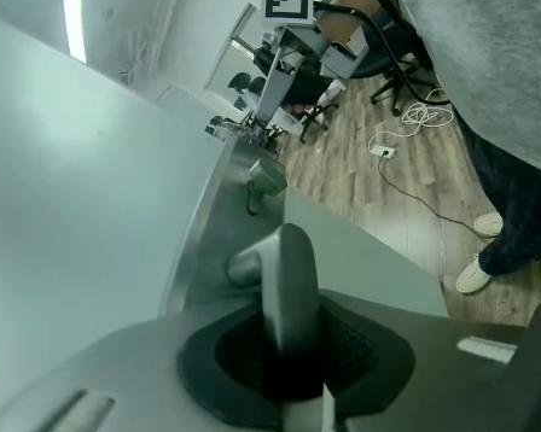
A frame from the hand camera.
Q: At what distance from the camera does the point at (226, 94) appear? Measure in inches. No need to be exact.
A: 125
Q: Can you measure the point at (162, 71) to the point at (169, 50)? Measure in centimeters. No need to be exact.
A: 50
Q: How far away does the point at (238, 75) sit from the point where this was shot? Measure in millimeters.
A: 1476
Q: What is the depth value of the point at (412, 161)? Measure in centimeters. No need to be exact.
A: 91
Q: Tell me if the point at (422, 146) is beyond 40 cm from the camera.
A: Yes.
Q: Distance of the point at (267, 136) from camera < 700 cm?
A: Yes.
